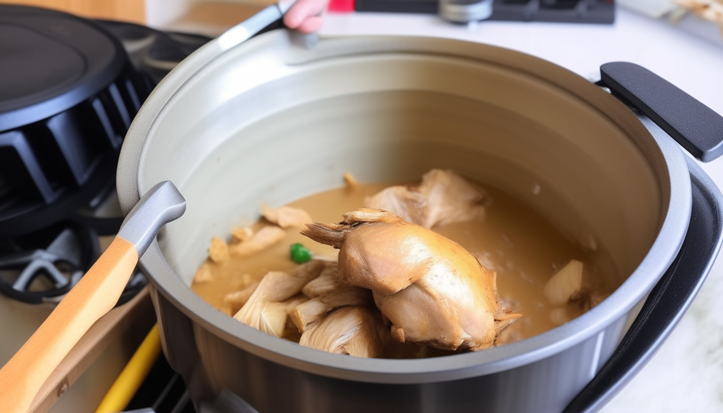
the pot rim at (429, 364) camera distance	35.4 cm
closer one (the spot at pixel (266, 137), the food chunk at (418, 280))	The food chunk at (418, 280)
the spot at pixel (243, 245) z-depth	54.9 cm
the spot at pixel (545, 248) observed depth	54.0 cm
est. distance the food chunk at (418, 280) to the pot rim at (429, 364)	6.5 cm
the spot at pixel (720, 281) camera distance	50.0 cm
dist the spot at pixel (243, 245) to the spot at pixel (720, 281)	29.2 cm
